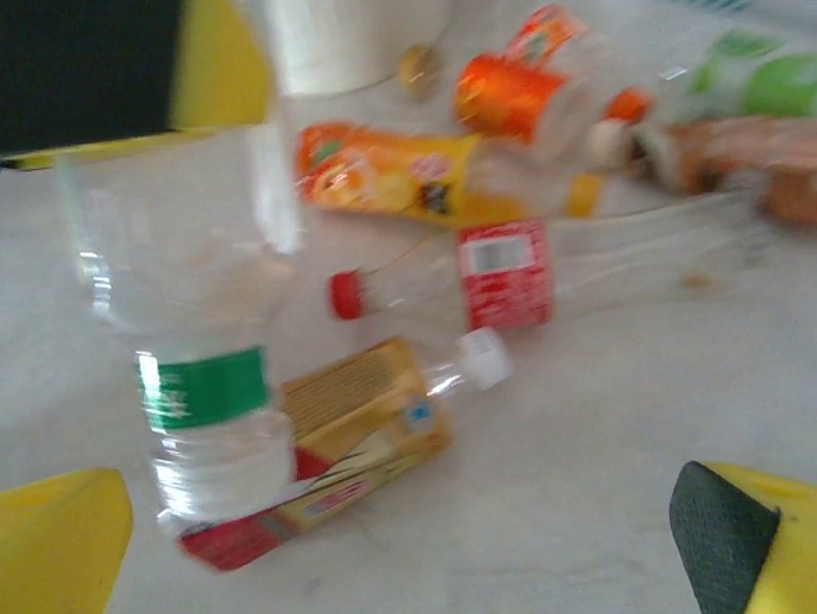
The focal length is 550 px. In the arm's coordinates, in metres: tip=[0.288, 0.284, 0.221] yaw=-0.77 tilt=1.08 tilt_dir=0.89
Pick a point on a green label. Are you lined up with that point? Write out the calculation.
Green label: at (207, 388)
Spot straight below the gripper: (473, 610)
Offset right in the image ≈ -0.060 m
Offset up in the image ≈ 0.041 m
Image right, in the arm's axes = (cos(yaw), sin(yaw)) = (cos(-0.77), sin(-0.77)) = (0.718, -0.696)
Image up, in the arm's axes = (-sin(yaw), cos(yaw)) = (0.696, 0.718)
Move = offset right * image right + offset up * image up = -0.060 * (0.718, -0.696) + 0.041 * (0.696, 0.718) = (-0.015, 0.071) m
Goal = tip + move = (0.288, 0.284) + (-0.015, 0.071) = (0.273, 0.355) m
Distance to move = sqrt((-0.015)^2 + 0.071^2) = 0.073 m
Lined up (within 0.02 m)? 0.073 >= 0.02, so no
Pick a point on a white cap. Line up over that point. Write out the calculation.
White cap: at (484, 357)
Spot straight below the gripper: (473, 610)
Offset right in the image ≈ 0.018 m
Offset up in the image ≈ 0.111 m
Image right, in the arm's axes = (cos(yaw), sin(yaw)) = (cos(-0.77), sin(-0.77)) = (0.718, -0.696)
Image up, in the arm's axes = (-sin(yaw), cos(yaw)) = (0.696, 0.718)
Move = offset right * image right + offset up * image up = 0.018 * (0.718, -0.696) + 0.111 * (0.696, 0.718) = (0.090, 0.067) m
Goal = tip + move = (0.288, 0.284) + (0.090, 0.067) = (0.378, 0.351) m
Distance to move = sqrt(0.090^2 + 0.067^2) = 0.112 m
Lined up before the move (within 0.02 m)? 0.112 >= 0.02, so no
